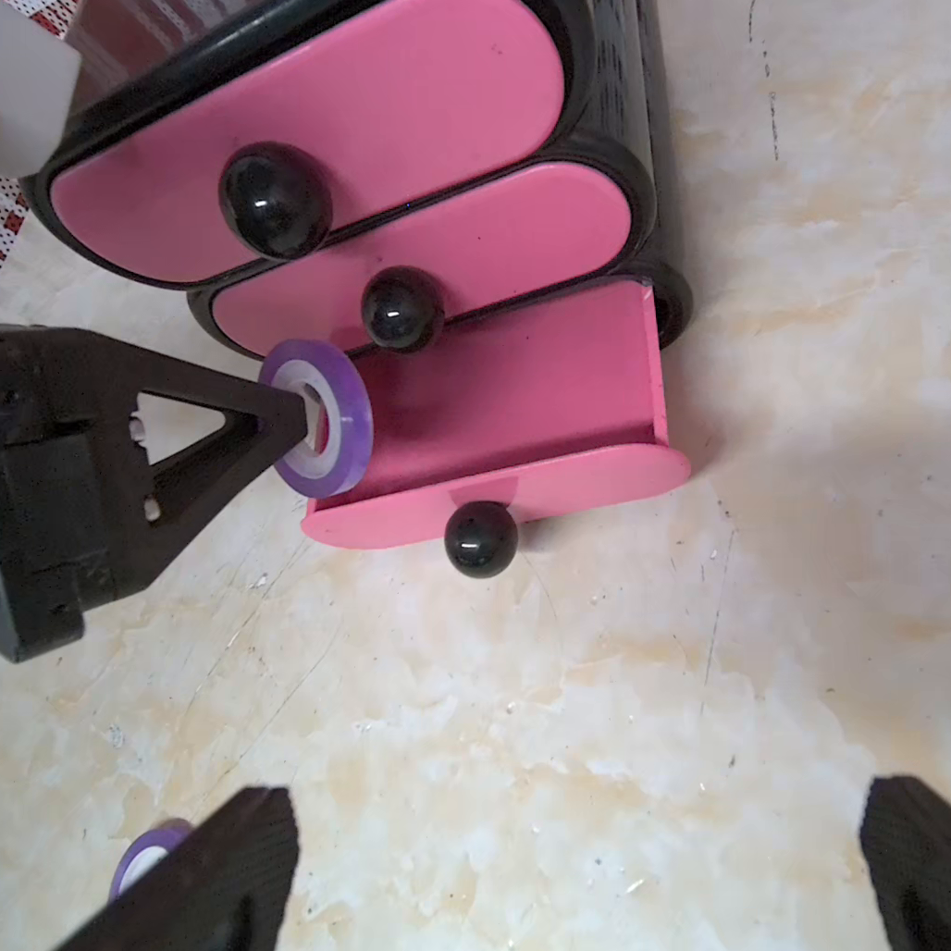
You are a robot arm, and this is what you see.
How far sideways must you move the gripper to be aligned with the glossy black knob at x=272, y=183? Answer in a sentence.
For the fingers to line up with the glossy black knob at x=272, y=183, the hand should shift 9 cm left.
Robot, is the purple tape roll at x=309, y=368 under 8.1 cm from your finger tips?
no
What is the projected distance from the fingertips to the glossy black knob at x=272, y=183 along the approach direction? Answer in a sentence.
To be level with the glossy black knob at x=272, y=183, the gripper must still advance 13 cm.
